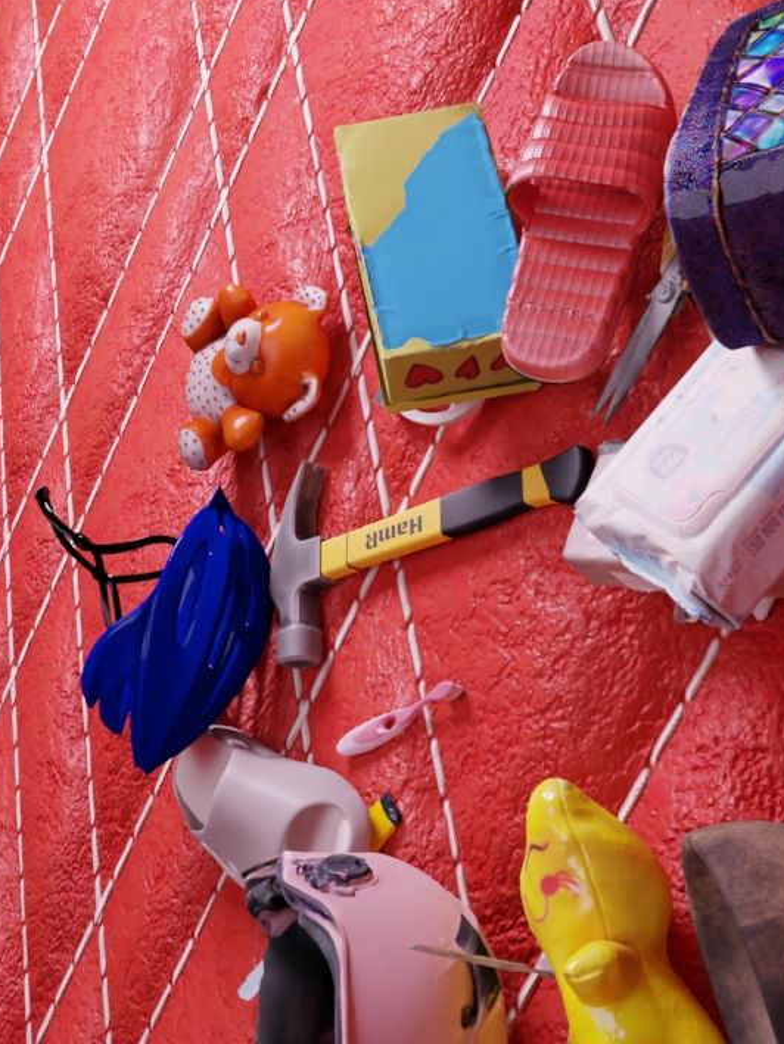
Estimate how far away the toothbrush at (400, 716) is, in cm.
100.8
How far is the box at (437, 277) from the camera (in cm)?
100.1
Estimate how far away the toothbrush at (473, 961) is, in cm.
78.7
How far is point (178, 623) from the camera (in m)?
1.048
